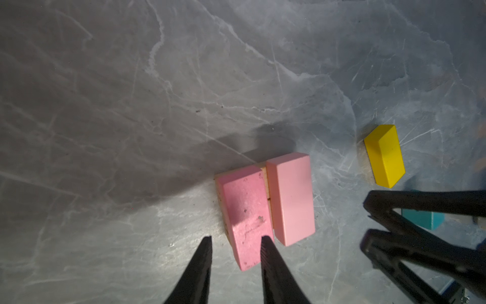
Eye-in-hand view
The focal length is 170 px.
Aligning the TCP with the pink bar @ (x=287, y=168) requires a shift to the right.
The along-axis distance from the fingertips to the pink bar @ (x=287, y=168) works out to 39 millimetres.
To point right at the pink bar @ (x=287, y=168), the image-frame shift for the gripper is up.
